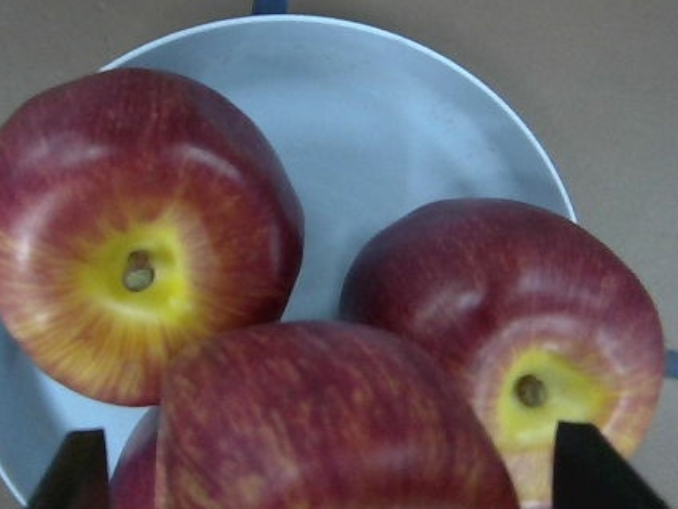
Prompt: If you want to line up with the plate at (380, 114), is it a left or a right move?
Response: right

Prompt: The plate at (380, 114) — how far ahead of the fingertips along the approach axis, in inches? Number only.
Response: 2.6

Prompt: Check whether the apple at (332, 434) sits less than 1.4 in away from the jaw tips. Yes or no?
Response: no

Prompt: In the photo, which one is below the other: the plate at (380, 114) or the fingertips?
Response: the fingertips

